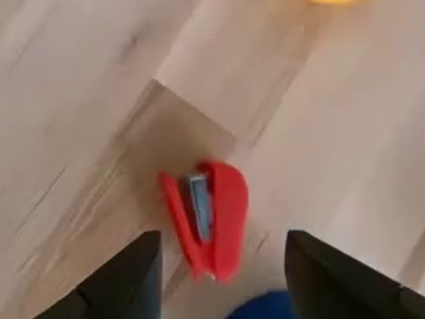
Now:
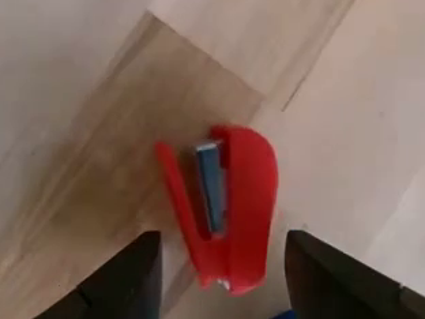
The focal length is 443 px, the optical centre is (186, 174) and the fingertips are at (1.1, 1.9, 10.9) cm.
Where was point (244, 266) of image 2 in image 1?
[225, 263]
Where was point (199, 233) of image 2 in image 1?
[192, 240]
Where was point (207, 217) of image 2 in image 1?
[198, 228]
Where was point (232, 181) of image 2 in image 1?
[215, 202]
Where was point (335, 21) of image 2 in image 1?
[287, 82]
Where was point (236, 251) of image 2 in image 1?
[219, 252]
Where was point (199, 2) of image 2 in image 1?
[190, 72]
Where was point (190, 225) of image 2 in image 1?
[185, 234]
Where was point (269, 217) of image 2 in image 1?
[242, 227]
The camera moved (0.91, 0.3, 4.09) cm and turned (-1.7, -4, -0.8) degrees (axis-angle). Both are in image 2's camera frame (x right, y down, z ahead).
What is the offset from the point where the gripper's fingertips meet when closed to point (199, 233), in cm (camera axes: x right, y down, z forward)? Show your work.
Same point in image 1: (192, 240)
Lens distortion: small
Without the rotation = (192, 240) rotated by (1.7, 4, 0.8) degrees = (222, 227)
Disparity in x = 222 − 199 = 23 px
Pixels from centre = 222 − 186 = 36 px
Depth = (focal length × move right − pixels from centre × move ahead) / disparity = (443 × 0.91 − 36 × 4.09) / 23 = (403.13 − 147.24) / 23 = 255.89 / 23 = 11.1 cm
Right of the camera = (x − centre x) × depth / focal length = (199 − 186) × 11.1 / 443 = 0.3 cm
Down from the camera = (y − centre y) × depth / focal length = (233 − 174) × 11.1 / 443 = 1.5 cm
Offset = (right, down, depth) − fingertips = (0.3, 1.5, 11.1) − (1.1, 1.9, 10.9) = (-0.8, -0.4, 0.2) cm
Would the fingertips close on that exact spot? yes
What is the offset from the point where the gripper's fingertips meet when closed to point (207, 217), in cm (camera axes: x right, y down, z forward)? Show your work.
Same point in image 1: (198, 228)
Lens distortion: small
Without the rotation = (198, 228) rotated by (1.7, 4, 0.8) degrees = (228, 215)
Disparity in x = 228 − 207 = 21 px
Pixels from centre = 228 − 186 = 42 px
Depth = (focal length × move right − pixels from centre × move ahead) / disparity = (443 × 0.91 − 42 × 4.09) / 21 = (403.13 − 171.78) / 21 = 231.35 / 21 = 11.0 cm
Right of the camera = (x − centre x) × depth / focal length = (207 − 186) × 11.0 / 443 = 0.5 cm
Down from the camera = (y − centre y) × depth / focal length = (217 − 174) × 11.0 / 443 = 1.1 cm
Offset = (right, down, depth) − fingertips = (0.5, 1.1, 11.0) − (1.1, 1.9, 10.9) = (-0.6, -0.8, 0.1) cm
Would the fingertips close on that exact spot? yes
